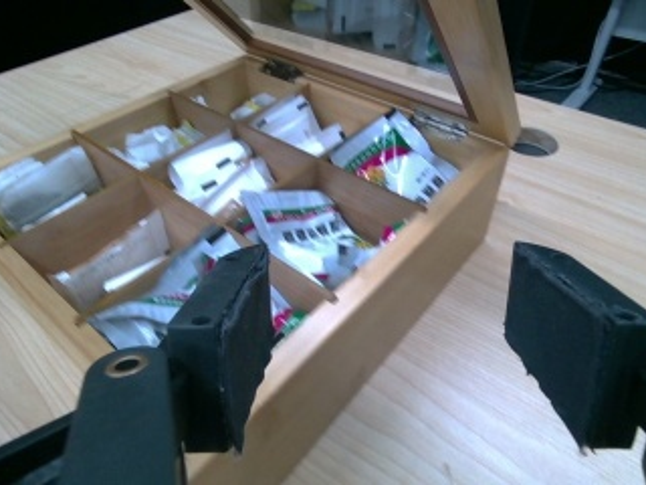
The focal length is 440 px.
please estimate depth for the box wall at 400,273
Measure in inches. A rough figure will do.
About 8 inches.
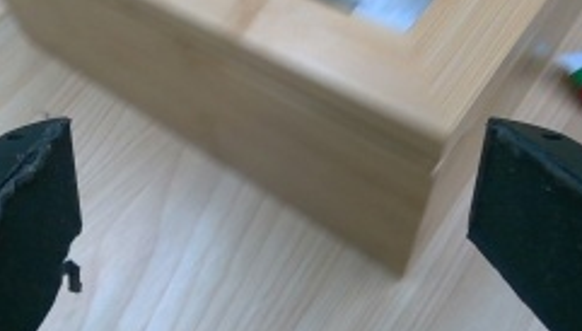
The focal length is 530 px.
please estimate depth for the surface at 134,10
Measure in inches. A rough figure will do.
About 7 inches.
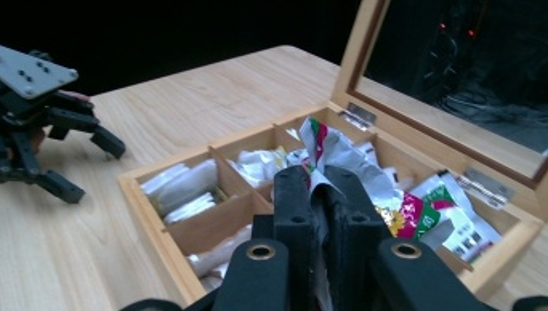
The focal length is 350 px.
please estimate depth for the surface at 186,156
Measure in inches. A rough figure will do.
About 12 inches.
